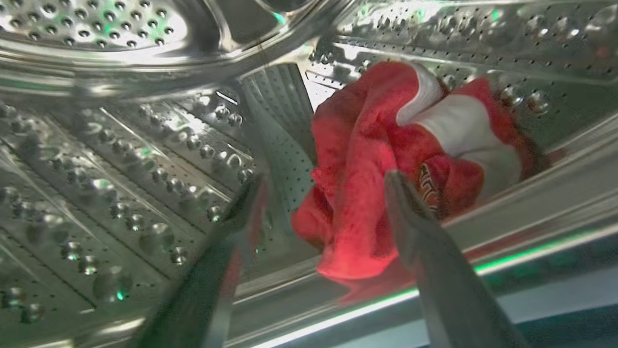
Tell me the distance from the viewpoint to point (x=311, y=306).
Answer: 0.151 meters
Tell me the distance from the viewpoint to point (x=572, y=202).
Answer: 0.101 meters
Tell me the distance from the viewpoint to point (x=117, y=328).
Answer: 0.157 meters
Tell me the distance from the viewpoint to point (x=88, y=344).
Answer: 0.147 meters
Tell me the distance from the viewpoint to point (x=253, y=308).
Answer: 0.160 meters
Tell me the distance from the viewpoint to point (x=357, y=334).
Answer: 0.136 meters
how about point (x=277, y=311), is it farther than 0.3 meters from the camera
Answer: no
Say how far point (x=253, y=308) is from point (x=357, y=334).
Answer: 0.056 meters
